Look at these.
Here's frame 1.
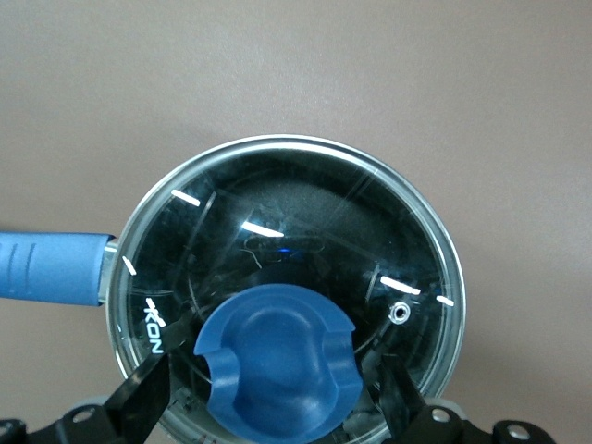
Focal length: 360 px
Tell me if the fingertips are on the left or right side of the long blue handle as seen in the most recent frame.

right

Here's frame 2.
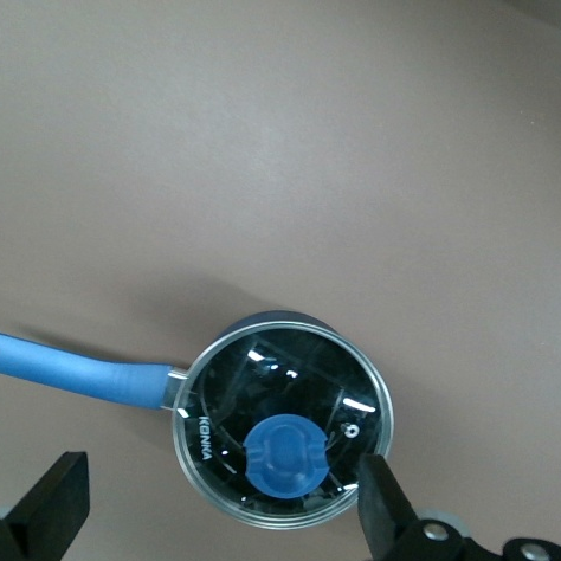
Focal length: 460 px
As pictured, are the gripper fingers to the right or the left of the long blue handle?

right

